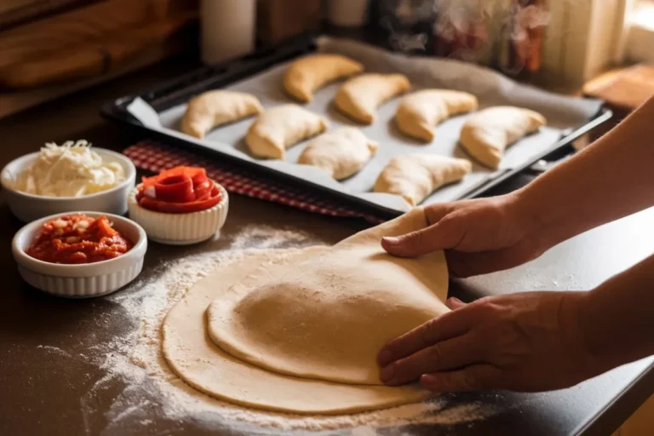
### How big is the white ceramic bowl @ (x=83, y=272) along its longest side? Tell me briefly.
Roughly 0.090 metres.

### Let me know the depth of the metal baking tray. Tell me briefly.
It's about 1.228 metres away.

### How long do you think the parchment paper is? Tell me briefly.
Roughly 0.454 metres.

